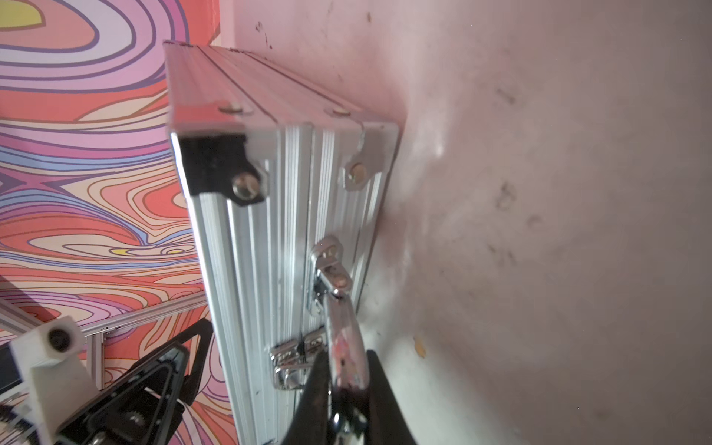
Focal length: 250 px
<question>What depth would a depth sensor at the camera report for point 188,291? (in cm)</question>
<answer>82.0</answer>
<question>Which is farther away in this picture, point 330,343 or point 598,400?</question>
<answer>point 330,343</answer>
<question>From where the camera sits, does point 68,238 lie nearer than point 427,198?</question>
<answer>no</answer>
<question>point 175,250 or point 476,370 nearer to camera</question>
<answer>point 476,370</answer>
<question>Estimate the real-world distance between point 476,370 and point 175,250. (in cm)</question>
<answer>74.8</answer>
